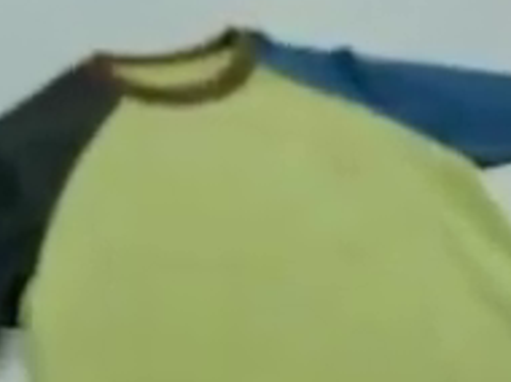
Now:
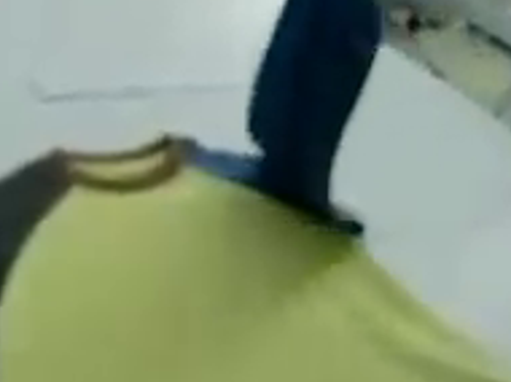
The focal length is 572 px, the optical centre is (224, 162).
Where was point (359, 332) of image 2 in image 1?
[461, 282]
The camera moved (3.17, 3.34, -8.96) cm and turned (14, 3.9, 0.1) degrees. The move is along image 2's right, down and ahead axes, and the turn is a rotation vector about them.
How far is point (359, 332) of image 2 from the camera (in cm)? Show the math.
Same point in image 1: (461, 282)
Lens distortion: too large to triangulate
Depth ≈ 43.2 cm
